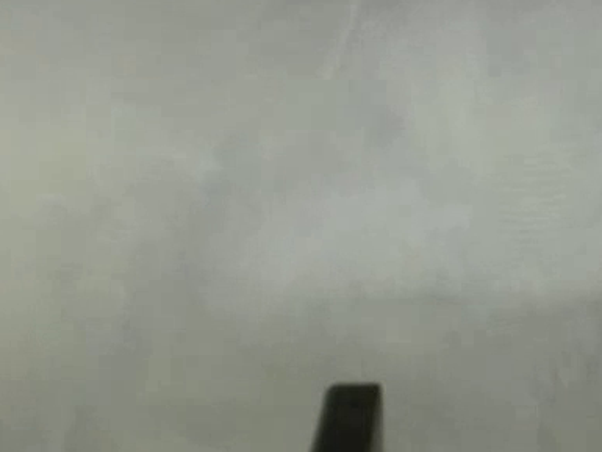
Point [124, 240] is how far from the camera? 225 mm
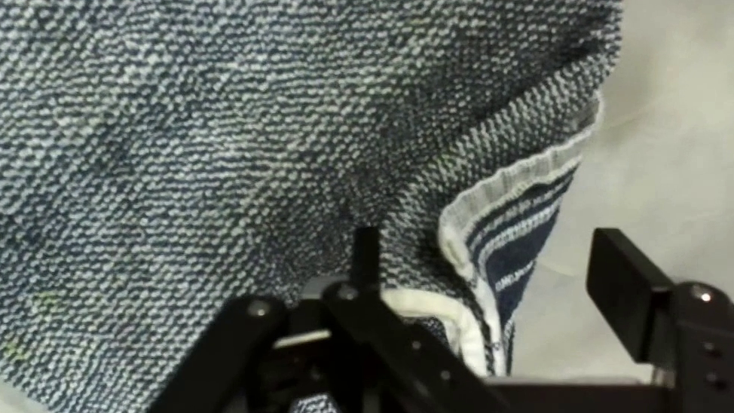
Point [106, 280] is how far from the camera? 179 mm
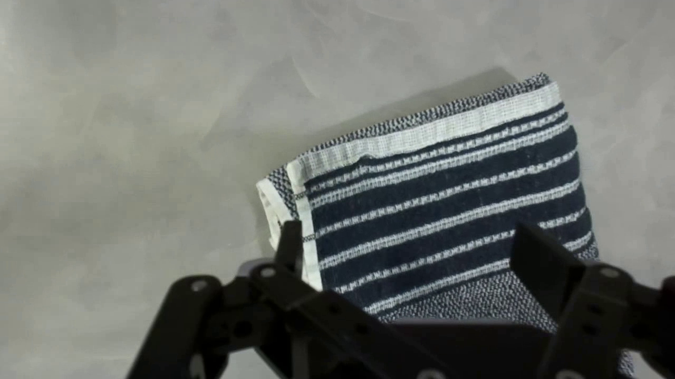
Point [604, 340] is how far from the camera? 81 mm
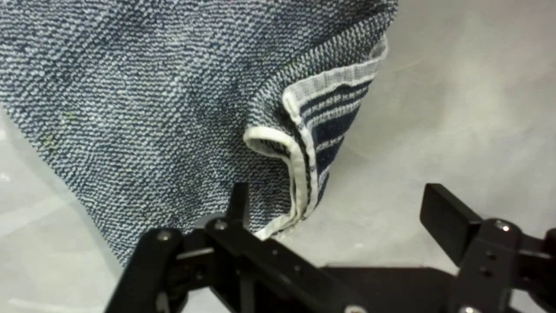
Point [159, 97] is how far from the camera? 187 mm
